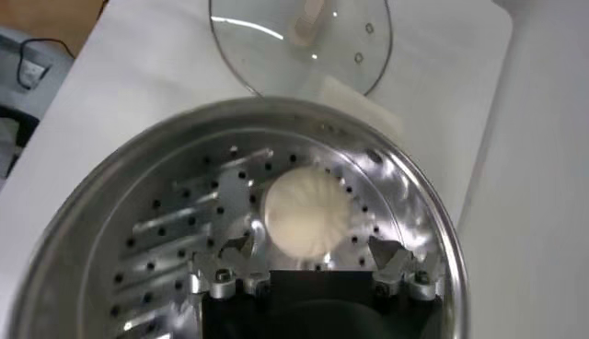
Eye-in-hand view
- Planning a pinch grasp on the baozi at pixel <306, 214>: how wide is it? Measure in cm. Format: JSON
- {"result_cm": 7.3}
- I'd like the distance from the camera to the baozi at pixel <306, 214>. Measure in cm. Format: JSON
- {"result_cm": 23.5}
